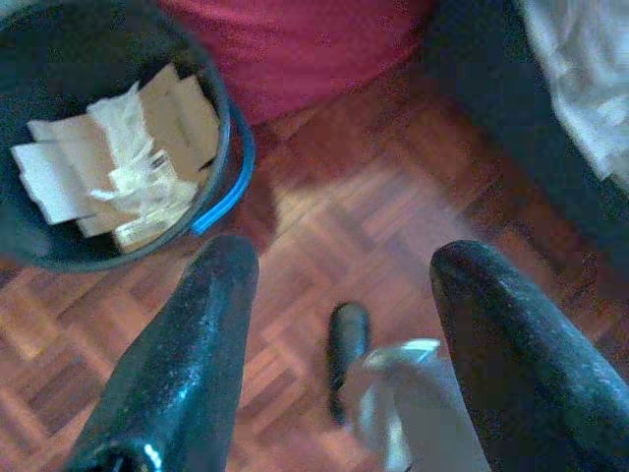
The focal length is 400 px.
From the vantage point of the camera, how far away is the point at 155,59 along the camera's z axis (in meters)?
0.463

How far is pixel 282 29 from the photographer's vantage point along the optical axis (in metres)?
0.455

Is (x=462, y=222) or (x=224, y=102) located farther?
(x=462, y=222)

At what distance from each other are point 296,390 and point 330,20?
539 mm

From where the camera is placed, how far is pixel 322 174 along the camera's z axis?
0.675 m

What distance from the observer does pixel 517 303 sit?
6.9 cm

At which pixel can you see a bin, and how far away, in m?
(108, 138), 0.516 m

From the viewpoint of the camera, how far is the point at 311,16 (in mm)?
456

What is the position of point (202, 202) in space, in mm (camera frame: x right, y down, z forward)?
(-115, -34, 389)

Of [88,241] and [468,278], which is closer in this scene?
[468,278]

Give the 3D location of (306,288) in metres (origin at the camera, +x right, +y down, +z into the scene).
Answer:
(-0.023, 0.085, 0.661)

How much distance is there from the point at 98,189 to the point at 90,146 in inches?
2.32

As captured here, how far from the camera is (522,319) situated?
0.066m

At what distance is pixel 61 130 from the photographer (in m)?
0.492

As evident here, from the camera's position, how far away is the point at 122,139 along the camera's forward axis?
0.517 m

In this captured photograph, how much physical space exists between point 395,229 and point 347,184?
0.111m

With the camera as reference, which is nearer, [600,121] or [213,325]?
[213,325]

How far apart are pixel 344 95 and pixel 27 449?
30.17 inches
